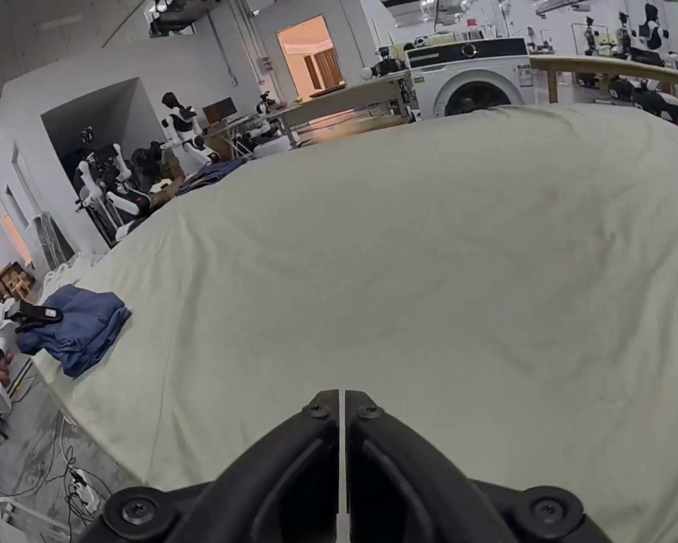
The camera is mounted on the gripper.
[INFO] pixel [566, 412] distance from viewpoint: 139mm.
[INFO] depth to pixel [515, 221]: 309mm.
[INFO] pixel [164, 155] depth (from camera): 4040mm.
